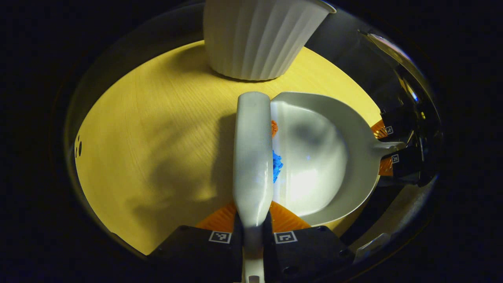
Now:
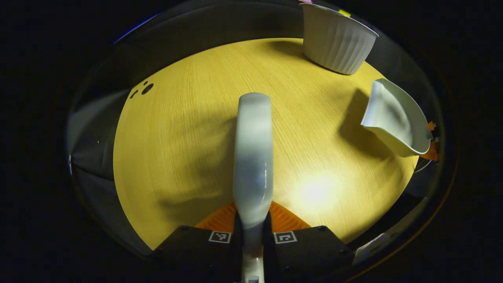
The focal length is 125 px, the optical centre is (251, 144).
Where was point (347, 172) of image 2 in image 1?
hidden
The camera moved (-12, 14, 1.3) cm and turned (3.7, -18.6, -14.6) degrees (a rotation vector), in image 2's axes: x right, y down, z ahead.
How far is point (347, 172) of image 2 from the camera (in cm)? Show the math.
In image 1: hidden, so can't triangulate
Estimated depth ~ 15.4 cm
